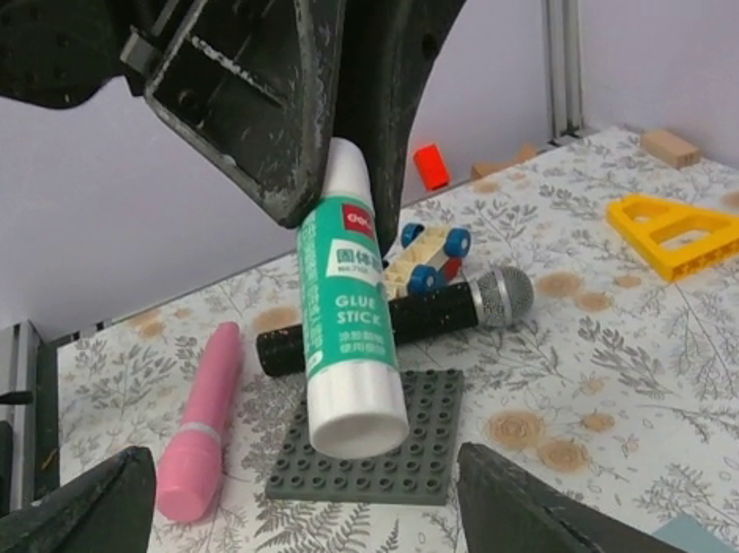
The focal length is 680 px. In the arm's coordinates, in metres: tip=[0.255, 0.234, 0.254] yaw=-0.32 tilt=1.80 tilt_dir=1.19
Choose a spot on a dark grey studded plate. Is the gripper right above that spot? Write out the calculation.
Dark grey studded plate: pixel (401, 478)
Where the gripper would land: below the picture
Offset right in the picture ≈ 0.001 m
Offset up in the picture ≈ 0.219 m
Picture right, in the arm's axes = (cos(yaw), sin(yaw)) = (cos(-0.32), sin(-0.32)) = (0.949, -0.315)
Picture up, in the arm's axes = (-sin(yaw), cos(yaw)) = (0.315, 0.949)
Move = offset right × picture right + offset up × picture up = 0.001 × (0.949, -0.315) + 0.219 × (0.315, 0.949) = (0.070, 0.208) m
Goal = tip + move = (0.255, 0.234) + (0.070, 0.208) = (0.325, 0.442) m
Length of the move = √(0.070² + 0.208²) = 0.219 m
Lined up (within 0.02 m)? 0.219 ≥ 0.02, so no
